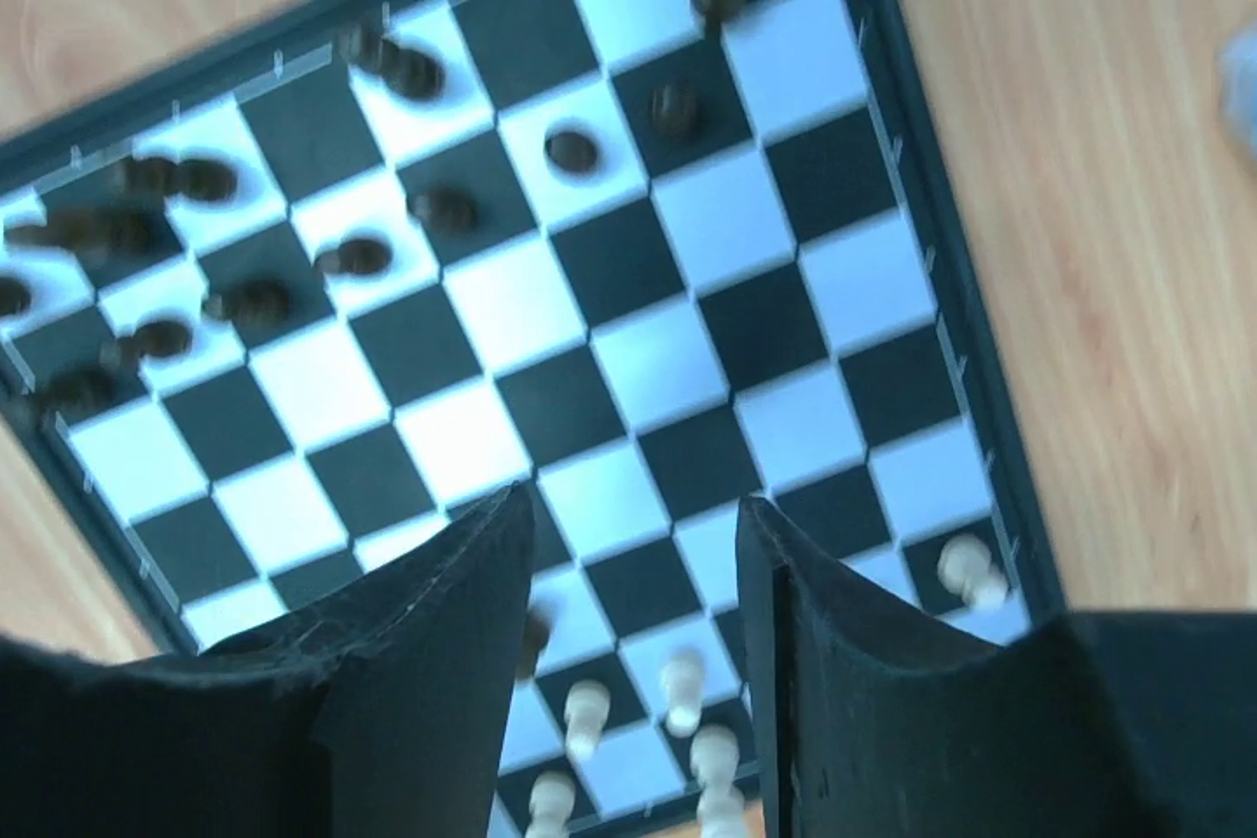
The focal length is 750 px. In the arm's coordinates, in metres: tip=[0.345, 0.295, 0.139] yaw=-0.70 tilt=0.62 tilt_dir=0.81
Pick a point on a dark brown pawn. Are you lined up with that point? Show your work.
Dark brown pawn: pixel (161, 339)
Going straight down, the gripper lands at: (633, 391)
Error right in the image ≈ -0.147 m
Error up in the image ≈ 0.020 m
Image right, in the arm's axes = (cos(yaw), sin(yaw)) = (cos(-0.70), sin(-0.70)) = (0.765, -0.644)
Image up, in the arm's axes = (-sin(yaw), cos(yaw)) = (0.644, 0.765)
Move = error right · image right + error up · image up = -0.147 · (0.765, -0.644) + 0.020 · (0.644, 0.765) = (-0.100, 0.110) m
New position = tip + move = (0.345, 0.295) + (-0.100, 0.110) = (0.245, 0.405) m
Distance to move = √((-0.100)² + 0.110²) = 0.149 m
Lined up (within 0.02 m)? 0.149 ≥ 0.02, so no
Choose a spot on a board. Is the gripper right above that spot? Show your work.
Board: pixel (686, 339)
Going straight down, the gripper lands at: (633, 391)
Error right in the image ≈ 0.017 m
Error up in the image ≈ 0.017 m
Image right, in the arm's axes = (cos(yaw), sin(yaw)) = (cos(-0.70), sin(-0.70)) = (0.765, -0.644)
Image up, in the arm's axes = (-sin(yaw), cos(yaw)) = (0.644, 0.765)
Move = error right · image right + error up · image up = 0.017 · (0.765, -0.644) + 0.017 · (0.644, 0.765) = (0.024, 0.002) m
New position = tip + move = (0.345, 0.295) + (0.024, 0.002) = (0.369, 0.297) m
Distance to move = √(0.024² + 0.002²) = 0.024 m
Lined up (within 0.02 m)? 0.024 ≥ 0.02, so no
